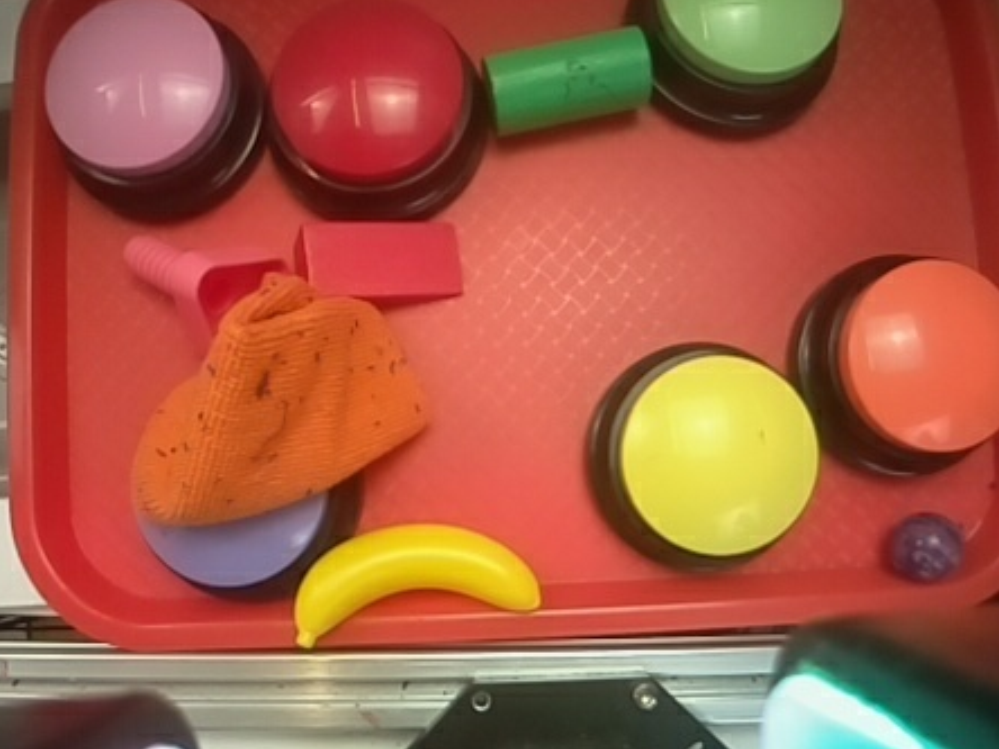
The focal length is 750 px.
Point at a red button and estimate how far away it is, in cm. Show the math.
Position in the image: (374, 100)
Opposite edges: (271, 97), (471, 97)
Size in the image = 471 − 271 = 200 px
True size ≈ 7.5 cm
Depth = focal length × true size / size in the image = 750 × 7.5 / 200 = 28.1 cm
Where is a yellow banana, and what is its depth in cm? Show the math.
Position in the image: (417, 574)
Opposite edges: (299, 595), (521, 559)
Size in the image = √((521 − 299)² + (595 − 559)²) = 225 px
True size ≈ 8.2 cm
Depth = focal length × true size / size in the image = 750 × 8.2 / 225 = 27.3 cm
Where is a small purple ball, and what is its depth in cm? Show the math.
Position in the image: (923, 545)
Opposite edges: (885, 548), (964, 548)
Size in the image = 964 − 885 = 79 px
True size ≈ 2.9 cm
Depth = focal length × true size / size in the image = 750 × 2.9 / 79 = 27.5 cm
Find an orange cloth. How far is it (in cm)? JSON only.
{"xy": [275, 403], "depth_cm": 21.9}
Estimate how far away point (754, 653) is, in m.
0.285
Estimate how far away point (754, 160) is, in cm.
30.0
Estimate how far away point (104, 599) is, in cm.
28.1
